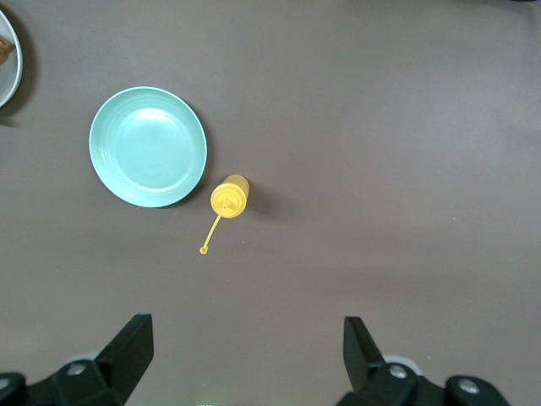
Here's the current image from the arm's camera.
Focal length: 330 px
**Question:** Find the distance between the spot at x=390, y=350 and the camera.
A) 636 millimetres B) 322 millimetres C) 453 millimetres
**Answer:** A

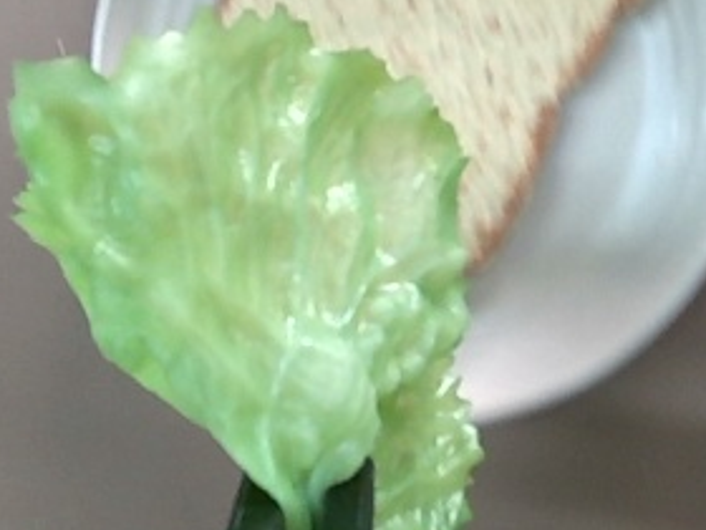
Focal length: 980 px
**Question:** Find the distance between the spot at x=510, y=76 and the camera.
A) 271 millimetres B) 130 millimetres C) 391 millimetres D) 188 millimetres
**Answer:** A

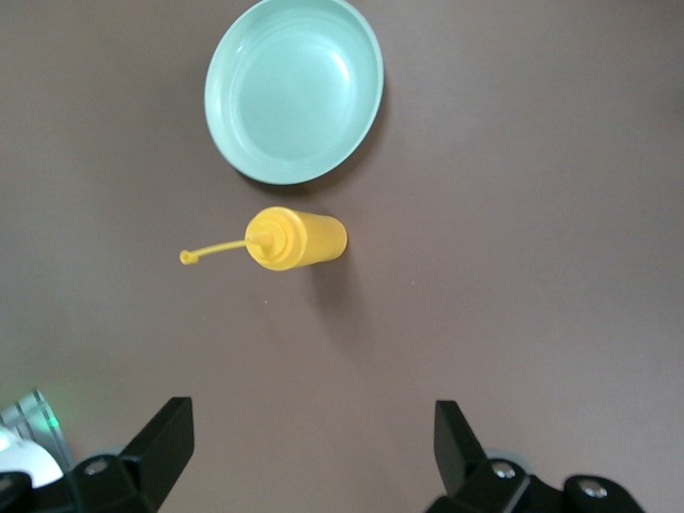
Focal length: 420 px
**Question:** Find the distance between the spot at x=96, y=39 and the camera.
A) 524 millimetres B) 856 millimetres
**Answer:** A

